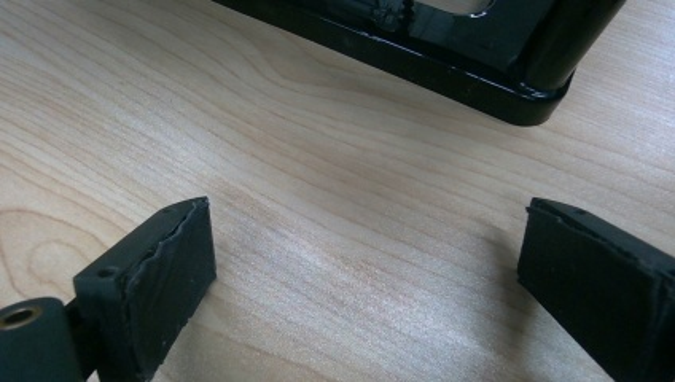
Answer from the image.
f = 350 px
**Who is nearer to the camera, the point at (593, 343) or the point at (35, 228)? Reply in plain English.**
It looks like the point at (593, 343) is nearer.

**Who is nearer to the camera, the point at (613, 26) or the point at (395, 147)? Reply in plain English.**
It looks like the point at (395, 147) is nearer.

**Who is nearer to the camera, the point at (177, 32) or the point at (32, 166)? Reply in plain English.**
It looks like the point at (32, 166) is nearer.

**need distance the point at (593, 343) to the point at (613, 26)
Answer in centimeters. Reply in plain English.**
Roughly 14.5 centimeters in a straight line.

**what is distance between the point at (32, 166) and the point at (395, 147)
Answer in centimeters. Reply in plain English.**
About 12.3 centimeters.

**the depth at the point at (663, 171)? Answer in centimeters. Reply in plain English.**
It's 11.3 centimeters away.

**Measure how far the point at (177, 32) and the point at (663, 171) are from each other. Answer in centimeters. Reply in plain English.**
I'd say 18.8 centimeters.

